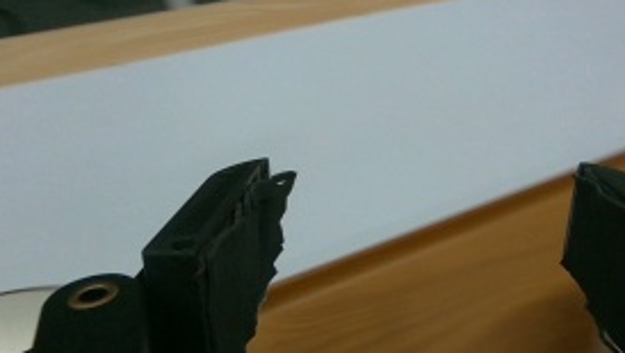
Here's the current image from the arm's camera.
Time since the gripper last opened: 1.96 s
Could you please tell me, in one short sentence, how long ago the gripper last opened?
The gripper last opened 1.96 s ago.
Give me the range from the camera to point <124, 7>. Answer in cm. Reply in plain English.
Looks like 158.1 centimetres.
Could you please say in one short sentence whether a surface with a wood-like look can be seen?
Yes, a surface with a wood-like look can be seen.
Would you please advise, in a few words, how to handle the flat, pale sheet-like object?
Grip gently by an edge.
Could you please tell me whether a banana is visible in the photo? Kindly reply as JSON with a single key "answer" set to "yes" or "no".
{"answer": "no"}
